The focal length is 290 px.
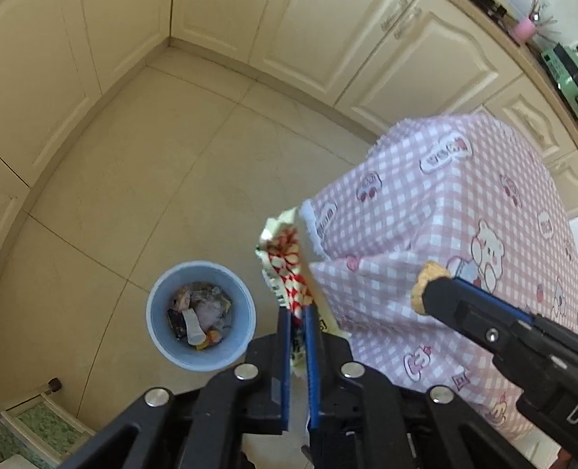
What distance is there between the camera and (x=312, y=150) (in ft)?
3.601

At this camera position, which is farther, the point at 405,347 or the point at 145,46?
the point at 145,46

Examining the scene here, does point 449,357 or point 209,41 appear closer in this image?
point 449,357

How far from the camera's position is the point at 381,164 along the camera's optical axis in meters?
0.429

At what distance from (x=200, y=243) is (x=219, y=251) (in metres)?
0.065

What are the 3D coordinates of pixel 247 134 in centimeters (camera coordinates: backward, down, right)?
(-103.5, -37.9, -15.7)

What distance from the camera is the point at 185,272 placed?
0.649 meters

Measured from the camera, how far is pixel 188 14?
0.851 metres

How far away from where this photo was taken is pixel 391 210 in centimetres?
38.7

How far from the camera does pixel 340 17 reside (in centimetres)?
71.7

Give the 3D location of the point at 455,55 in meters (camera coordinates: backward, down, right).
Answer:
(-0.654, -0.566, 0.515)

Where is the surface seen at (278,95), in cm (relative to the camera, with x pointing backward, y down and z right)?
(-113.2, -60.1, -4.7)

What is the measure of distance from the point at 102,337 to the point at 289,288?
862mm

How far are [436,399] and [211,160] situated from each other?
39.48 inches

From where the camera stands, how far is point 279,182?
1018mm

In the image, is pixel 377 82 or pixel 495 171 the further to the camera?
pixel 377 82

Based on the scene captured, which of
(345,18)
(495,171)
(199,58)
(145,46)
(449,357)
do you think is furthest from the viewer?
(199,58)

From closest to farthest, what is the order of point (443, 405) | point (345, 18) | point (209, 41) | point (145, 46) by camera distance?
point (443, 405) < point (345, 18) < point (145, 46) < point (209, 41)

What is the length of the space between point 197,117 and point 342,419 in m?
1.112

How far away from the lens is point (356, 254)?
1.501 feet

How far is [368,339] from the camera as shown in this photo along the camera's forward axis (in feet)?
1.506

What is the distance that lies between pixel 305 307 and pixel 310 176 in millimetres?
981

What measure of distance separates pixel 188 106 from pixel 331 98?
0.567 metres
